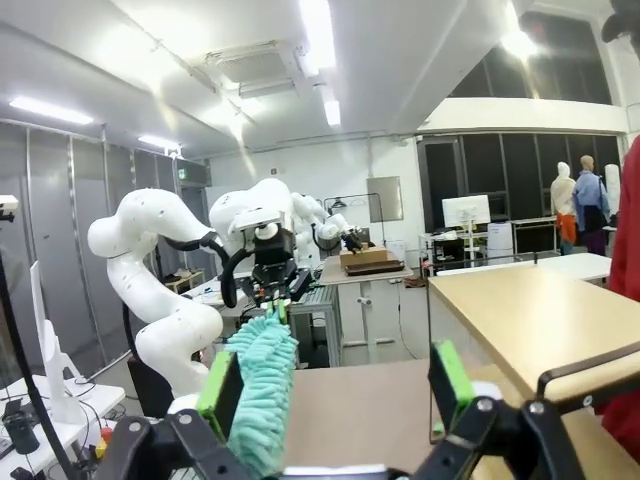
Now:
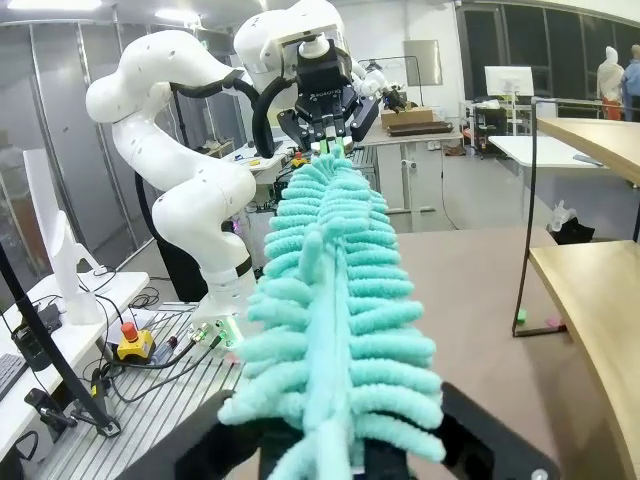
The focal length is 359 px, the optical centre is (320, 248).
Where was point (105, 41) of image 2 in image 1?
[91, 156]
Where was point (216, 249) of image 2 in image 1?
[185, 375]
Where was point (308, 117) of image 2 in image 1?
[260, 283]
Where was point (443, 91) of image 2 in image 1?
[404, 225]
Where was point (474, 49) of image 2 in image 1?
[434, 181]
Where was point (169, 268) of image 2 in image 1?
[138, 388]
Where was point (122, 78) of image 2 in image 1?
[119, 223]
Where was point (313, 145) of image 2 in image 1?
[262, 305]
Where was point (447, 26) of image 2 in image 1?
[408, 161]
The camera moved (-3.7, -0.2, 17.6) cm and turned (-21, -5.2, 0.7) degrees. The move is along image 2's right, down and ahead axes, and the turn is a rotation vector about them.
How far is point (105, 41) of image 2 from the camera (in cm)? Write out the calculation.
In image 1: (91, 156)
Lens distortion: too large to triangulate
Estimated depth ~ 273.8 cm
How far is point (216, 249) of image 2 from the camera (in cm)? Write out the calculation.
In image 1: (185, 375)
Lens distortion: too large to triangulate
Estimated depth ~ 70.3 cm
